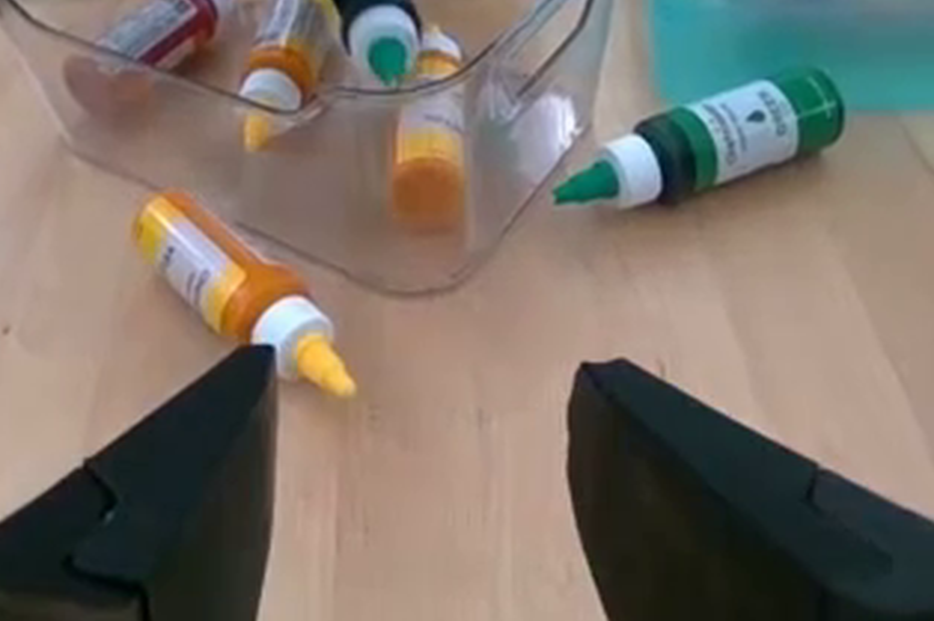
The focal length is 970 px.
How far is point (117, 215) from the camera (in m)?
0.435
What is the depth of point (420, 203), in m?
0.337
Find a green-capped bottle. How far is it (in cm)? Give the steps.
Position in the image: (712, 141)
Opposite edges: (556, 199), (838, 95)
Span in the image = sqrt((838 - 556)**2 + (199 - 95)**2) = 301 px
Actual span ~ 11.9 cm
Distance from the camera = focal length * actual span / span in the image = 970 * 11.9 / 301 = 38.3 cm
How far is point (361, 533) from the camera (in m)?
0.307
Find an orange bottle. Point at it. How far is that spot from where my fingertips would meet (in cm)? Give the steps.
Where the fingertips would meet: pixel (436, 388), depth ~ 10.9 cm
Orange bottle: pixel (242, 289), depth ~ 34.4 cm
Ahead = object depth - fingertip depth = 34.4 - 10.9 = 23.5 cm
Right of the fingertips ~ -4.6 cm
Down from the fingertips ~ 0.5 cm
Total distance = sqrt(ahead**2 + right**2 + down**2) = sqrt(23.5**2 + (-4.6)**2 + 0.5**2) = 24.0 cm
